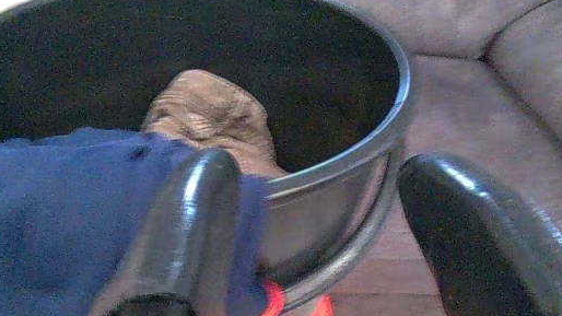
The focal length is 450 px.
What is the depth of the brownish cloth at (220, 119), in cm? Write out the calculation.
True span ≈ 12.1 cm
Endpoints: (159, 94), (272, 141)
Span in pixels = √((272 - 159)² + (141 - 94)²) = 122 px
Distance from the camera = focal length × true span / span in pixels = 450 × 12.1 / 122 = 44.6 cm
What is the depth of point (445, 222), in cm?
8.3
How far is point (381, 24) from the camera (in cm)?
34.4
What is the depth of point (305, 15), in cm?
40.5
